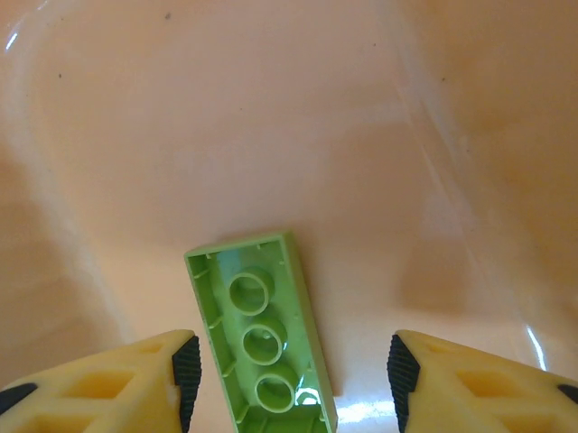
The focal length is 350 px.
**Question:** In this picture, how far from the camera is pixel (474, 24)?
**Answer:** Close to 8.5 cm.

**Question:** What's the z-distance of pixel (233, 170) from the camera?
**Answer:** It's about 10.9 cm away.

**Question:** Check whether the distance from the camera to pixel (280, 66) is below 16 cm. Answer yes or no.
**Answer:** yes

